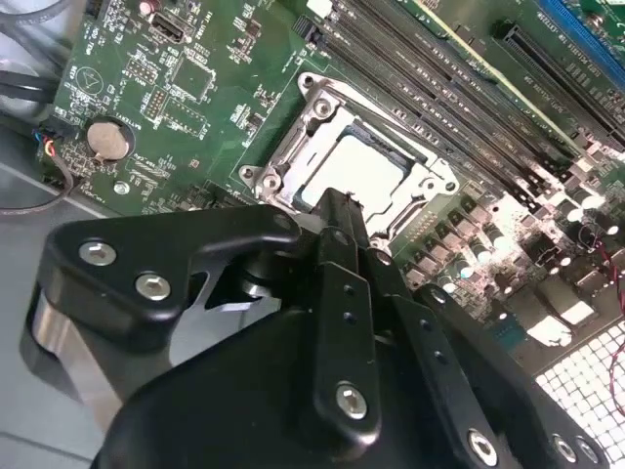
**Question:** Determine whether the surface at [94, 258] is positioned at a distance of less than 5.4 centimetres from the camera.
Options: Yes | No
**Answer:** No

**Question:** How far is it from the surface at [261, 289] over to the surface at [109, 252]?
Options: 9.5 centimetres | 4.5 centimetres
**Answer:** 4.5 centimetres

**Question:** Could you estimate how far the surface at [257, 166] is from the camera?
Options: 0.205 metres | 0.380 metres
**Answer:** 0.205 metres

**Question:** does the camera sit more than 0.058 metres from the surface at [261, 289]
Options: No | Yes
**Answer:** Yes

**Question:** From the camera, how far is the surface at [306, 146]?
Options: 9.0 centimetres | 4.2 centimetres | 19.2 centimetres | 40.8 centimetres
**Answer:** 19.2 centimetres

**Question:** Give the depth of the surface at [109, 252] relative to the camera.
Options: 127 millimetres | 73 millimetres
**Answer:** 73 millimetres

